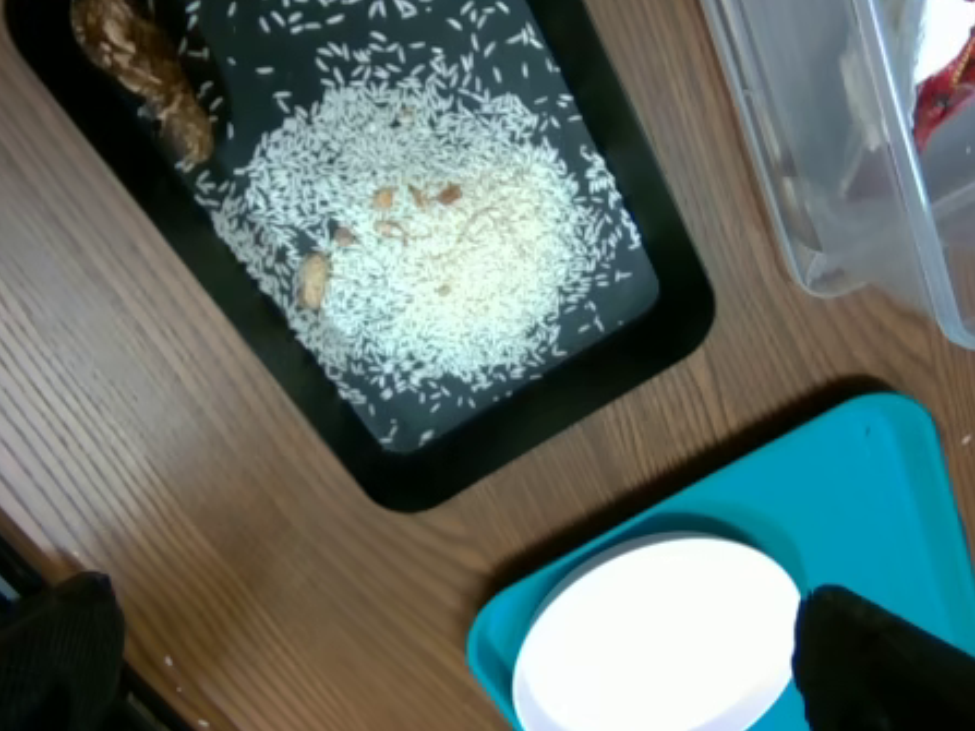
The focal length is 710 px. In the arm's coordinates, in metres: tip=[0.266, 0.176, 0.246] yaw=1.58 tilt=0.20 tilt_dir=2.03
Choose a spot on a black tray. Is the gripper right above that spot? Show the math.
Black tray: pixel (408, 481)
Where the gripper would land: (367, 241)
Gap right in the image ≈ 0.017 m
Gap up in the image ≈ -0.122 m
Image right, in the arm's axes = (cos(yaw), sin(yaw)) = (cos(1.58), sin(1.58)) = (-0.009, 1.000)
Image up, in the arm's axes = (-sin(yaw), cos(yaw)) = (-1.000, -0.009)
Move = gap right × image right + gap up × image up = 0.017 × (-0.009, 1.000) + (-0.122) × (-1.000, -0.009) = (0.122, 0.018) m
New position = tip + move = (0.266, 0.176) + (0.122, 0.018) = (0.388, 0.194) m
Distance to move = √(0.122² + 0.018²) = 0.123 m
Lined up (within 0.02 m)? 0.123 ≥ 0.02, so no
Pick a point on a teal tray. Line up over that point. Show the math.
Teal tray: pixel (836, 498)
Where the gripper would land: (367, 241)
Gap right in the image ≈ 0.279 m
Gap up in the image ≈ -0.166 m
Image right, in the arm's axes = (cos(yaw), sin(yaw)) = (cos(1.58), sin(1.58)) = (-0.009, 1.000)
Image up, in the arm's axes = (-sin(yaw), cos(yaw)) = (-1.000, -0.009)
Move = gap right × image right + gap up × image up = 0.279 × (-0.009, 1.000) + (-0.166) × (-1.000, -0.009) = (0.163, 0.280) m
New position = tip + move = (0.266, 0.176) + (0.163, 0.280) = (0.429, 0.456) m
Distance to move = √(0.163² + 0.280²) = 0.324 m
Lined up before moving (within 0.02 m)? 0.324 ≥ 0.02, so no
